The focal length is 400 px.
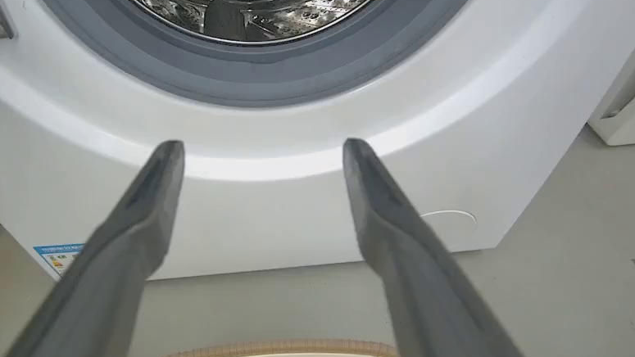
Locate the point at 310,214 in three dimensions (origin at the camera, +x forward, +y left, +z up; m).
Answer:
(0.474, 0.011, -0.041)

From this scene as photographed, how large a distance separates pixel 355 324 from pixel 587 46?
16.22 inches

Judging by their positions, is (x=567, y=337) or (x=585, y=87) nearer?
(x=585, y=87)

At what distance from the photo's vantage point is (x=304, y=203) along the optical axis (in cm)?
45.5

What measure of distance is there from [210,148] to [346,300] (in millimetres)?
309

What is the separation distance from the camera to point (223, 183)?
0.405 m

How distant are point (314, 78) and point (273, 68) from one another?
4.7 cm

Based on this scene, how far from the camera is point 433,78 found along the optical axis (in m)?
0.366

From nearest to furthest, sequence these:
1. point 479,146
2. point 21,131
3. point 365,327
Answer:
point 21,131 → point 479,146 → point 365,327

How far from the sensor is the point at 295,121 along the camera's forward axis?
0.382 metres

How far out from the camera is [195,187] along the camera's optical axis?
1.321ft

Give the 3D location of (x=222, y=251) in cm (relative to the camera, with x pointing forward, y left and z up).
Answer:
(51.6, 12.3, -9.3)

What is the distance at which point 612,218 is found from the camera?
0.694m

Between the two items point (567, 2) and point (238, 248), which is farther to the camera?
point (238, 248)

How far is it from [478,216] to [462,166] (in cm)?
12.1

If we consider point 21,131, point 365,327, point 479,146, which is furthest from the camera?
point 365,327

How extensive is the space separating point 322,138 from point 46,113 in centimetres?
25.1

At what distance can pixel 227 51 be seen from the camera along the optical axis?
0.385 metres

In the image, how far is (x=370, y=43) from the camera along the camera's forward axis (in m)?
0.341

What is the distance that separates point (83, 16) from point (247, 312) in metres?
0.429

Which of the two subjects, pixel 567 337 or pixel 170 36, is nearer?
pixel 170 36

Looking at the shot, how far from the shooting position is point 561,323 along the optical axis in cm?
58.4

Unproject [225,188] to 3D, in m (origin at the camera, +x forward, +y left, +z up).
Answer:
(0.413, 0.097, -0.011)
